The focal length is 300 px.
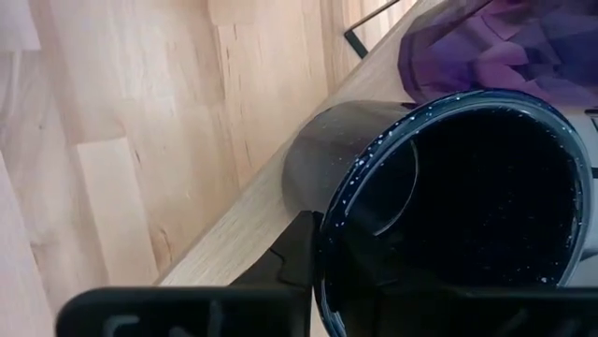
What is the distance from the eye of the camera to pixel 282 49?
1.009ft

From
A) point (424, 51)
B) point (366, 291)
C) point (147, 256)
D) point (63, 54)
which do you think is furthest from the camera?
point (147, 256)

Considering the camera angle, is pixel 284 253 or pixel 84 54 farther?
pixel 84 54

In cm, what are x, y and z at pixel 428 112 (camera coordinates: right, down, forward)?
(3.8, -1.7, 8.7)

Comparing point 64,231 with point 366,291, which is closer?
point 366,291

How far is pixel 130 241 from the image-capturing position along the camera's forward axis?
281 millimetres

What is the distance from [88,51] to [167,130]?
0.291 ft

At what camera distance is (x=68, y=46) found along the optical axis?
0.249 meters

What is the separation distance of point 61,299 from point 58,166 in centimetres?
11.9

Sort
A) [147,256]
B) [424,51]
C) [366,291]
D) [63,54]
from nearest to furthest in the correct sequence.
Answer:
[366,291] < [424,51] < [63,54] < [147,256]

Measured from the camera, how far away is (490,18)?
0.461 ft

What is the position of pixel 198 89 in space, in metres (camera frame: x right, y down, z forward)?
(-0.093, -0.076, 0.286)

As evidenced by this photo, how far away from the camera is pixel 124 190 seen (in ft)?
0.902

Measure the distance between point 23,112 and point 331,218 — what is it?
11.32 inches

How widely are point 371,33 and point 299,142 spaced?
23.5 cm

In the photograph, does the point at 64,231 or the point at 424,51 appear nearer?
the point at 424,51

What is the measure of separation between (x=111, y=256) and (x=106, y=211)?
0.142ft

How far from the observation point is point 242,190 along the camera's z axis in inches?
6.69

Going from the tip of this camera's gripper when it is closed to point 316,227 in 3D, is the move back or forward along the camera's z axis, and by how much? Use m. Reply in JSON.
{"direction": "back", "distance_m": 0.018}

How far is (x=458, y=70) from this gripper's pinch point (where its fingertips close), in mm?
113

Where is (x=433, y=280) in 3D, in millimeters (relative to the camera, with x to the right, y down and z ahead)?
(28, 23, 62)

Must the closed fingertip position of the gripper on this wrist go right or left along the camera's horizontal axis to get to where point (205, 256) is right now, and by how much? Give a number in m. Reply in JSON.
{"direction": "left", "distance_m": 0.060}

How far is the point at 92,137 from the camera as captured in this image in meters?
0.262

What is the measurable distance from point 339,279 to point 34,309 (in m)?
0.310

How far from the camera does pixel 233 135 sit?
301 millimetres

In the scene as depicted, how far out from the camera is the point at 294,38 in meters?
0.310

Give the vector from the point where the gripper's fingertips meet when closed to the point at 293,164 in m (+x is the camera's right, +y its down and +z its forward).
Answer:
(-0.012, -0.022, 0.056)
